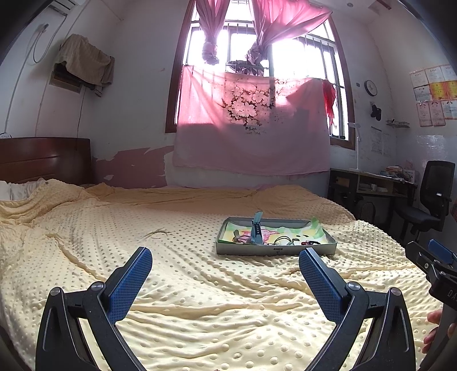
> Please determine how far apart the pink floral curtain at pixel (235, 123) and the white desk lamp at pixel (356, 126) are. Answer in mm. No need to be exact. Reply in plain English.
I'd say 1086 mm.
